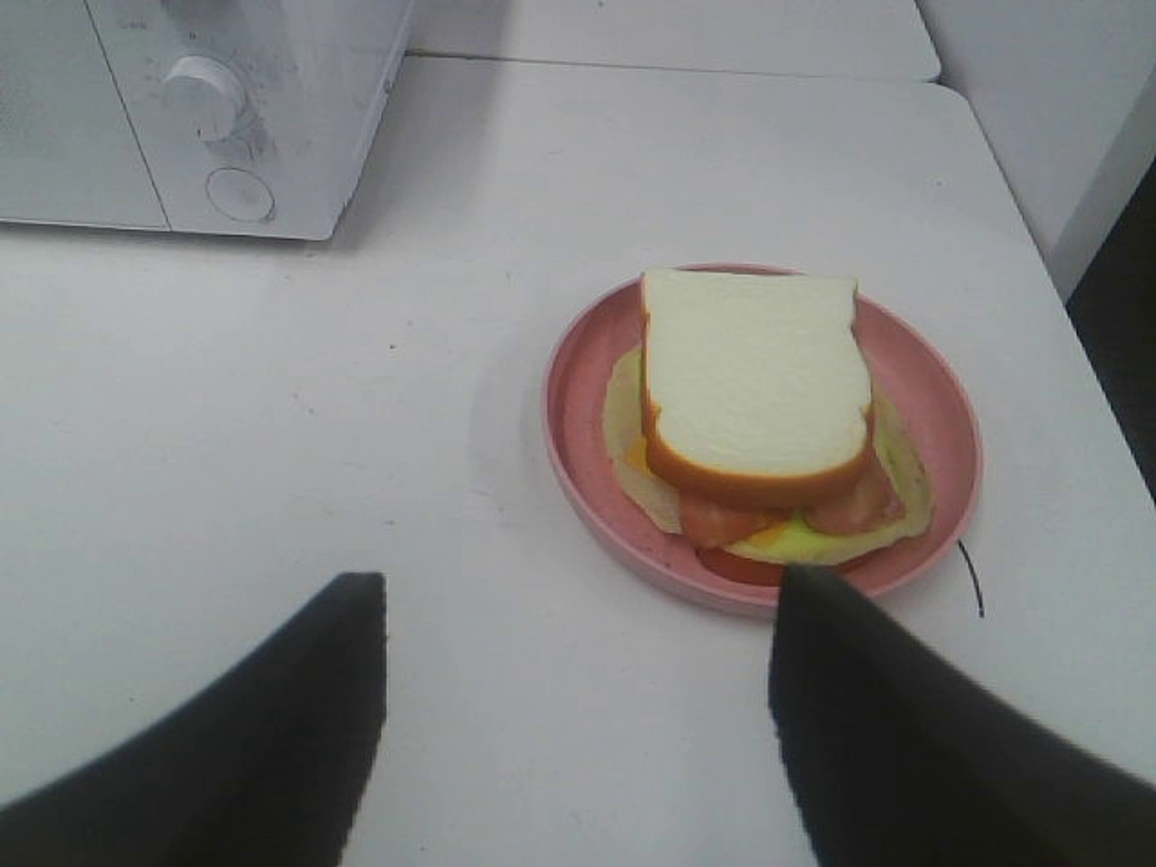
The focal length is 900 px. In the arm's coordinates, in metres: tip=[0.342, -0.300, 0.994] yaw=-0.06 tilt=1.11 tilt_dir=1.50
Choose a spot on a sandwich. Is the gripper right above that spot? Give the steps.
Sandwich: at (754, 403)
Going straight down, the gripper lands: below the image
Offset right in the image ≈ 0.088 m
Offset up in the image ≈ 0.211 m
Image right, in the arm's axes = (cos(yaw), sin(yaw)) = (cos(-0.06), sin(-0.06)) = (0.998, -0.060)
Image up, in the arm's axes = (-sin(yaw), cos(yaw)) = (0.060, 0.998)
Move = offset right · image right + offset up · image up = 0.088 · (0.998, -0.060) + 0.211 · (0.060, 0.998) = (0.100, 0.205) m
New position = tip + move = (0.342, -0.300) + (0.100, 0.205) = (0.442, -0.095) m
Length of the move = √(0.100² + 0.205²) = 0.228 m
Lined up (within 0.02 m)? 0.228 ≥ 0.02, so no
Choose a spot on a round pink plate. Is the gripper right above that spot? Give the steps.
Round pink plate: at (587, 353)
Going straight down, the gripper lands: below the image
Offset right in the image ≈ 0.017 m
Offset up in the image ≈ 0.268 m
Image right, in the arm's axes = (cos(yaw), sin(yaw)) = (cos(-0.06), sin(-0.06)) = (0.998, -0.060)
Image up, in the arm's axes = (-sin(yaw), cos(yaw)) = (0.060, 0.998)
Move = offset right · image right + offset up · image up = 0.017 · (0.998, -0.060) + 0.268 · (0.060, 0.998) = (0.033, 0.266) m
New position = tip + move = (0.342, -0.300) + (0.033, 0.266) = (0.375, -0.034) m
Length of the move = √(0.033² + 0.266²) = 0.268 m
Lined up (within 0.02 m)? 0.268 ≥ 0.02, so no
